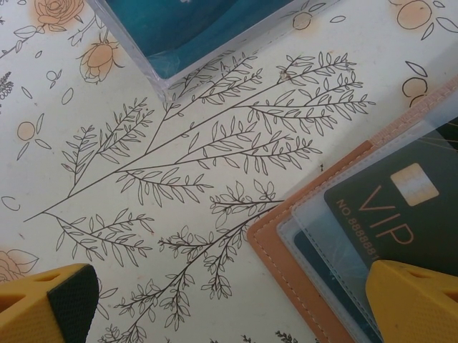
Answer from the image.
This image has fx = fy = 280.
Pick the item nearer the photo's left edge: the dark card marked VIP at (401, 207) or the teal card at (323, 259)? the teal card
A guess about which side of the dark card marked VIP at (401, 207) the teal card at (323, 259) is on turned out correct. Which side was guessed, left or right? left
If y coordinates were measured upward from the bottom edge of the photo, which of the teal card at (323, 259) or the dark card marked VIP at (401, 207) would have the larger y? the dark card marked VIP
